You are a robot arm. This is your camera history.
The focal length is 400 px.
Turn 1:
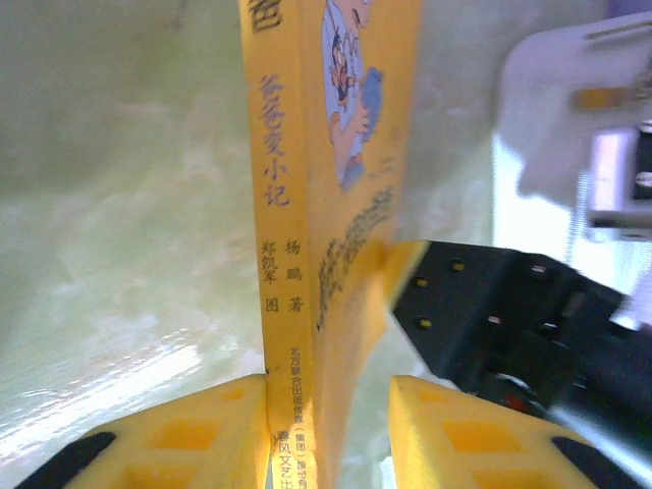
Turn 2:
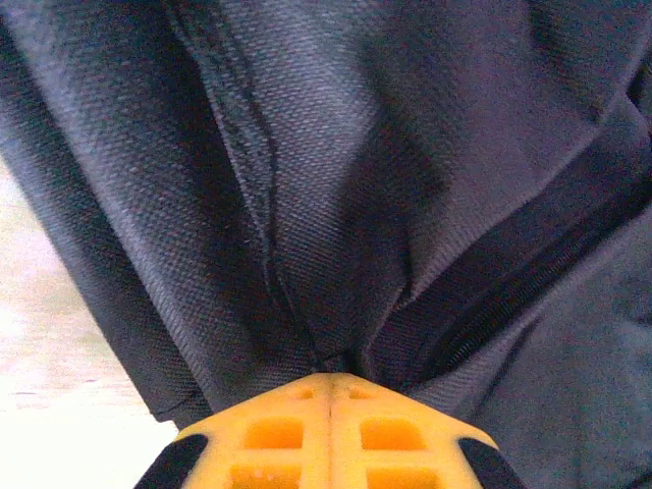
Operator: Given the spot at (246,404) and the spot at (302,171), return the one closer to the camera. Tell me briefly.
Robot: The spot at (246,404) is closer to the camera.
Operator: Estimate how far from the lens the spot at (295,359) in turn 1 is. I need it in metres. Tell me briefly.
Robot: 0.082 m or so.
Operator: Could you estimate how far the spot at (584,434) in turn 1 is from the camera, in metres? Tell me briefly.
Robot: I'd estimate 0.134 m.
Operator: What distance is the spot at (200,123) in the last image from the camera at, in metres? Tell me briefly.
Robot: 0.092 m from the camera.
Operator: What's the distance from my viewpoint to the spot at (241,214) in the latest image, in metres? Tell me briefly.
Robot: 0.099 m.
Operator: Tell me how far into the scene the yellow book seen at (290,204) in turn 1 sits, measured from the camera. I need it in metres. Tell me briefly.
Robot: Depth: 0.075 m.
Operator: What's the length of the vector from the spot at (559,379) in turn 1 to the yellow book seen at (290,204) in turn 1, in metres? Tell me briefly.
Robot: I get 0.113 m.
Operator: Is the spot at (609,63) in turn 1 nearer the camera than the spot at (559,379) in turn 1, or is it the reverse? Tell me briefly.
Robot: The spot at (559,379) in turn 1 sits closer.
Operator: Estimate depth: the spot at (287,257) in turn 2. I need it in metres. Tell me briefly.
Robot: The depth is 0.101 m.
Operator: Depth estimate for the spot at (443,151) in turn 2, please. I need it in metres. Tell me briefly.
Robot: Estimated at 0.097 m.
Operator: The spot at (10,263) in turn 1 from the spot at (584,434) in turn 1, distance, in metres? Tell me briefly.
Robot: About 0.195 m apart.
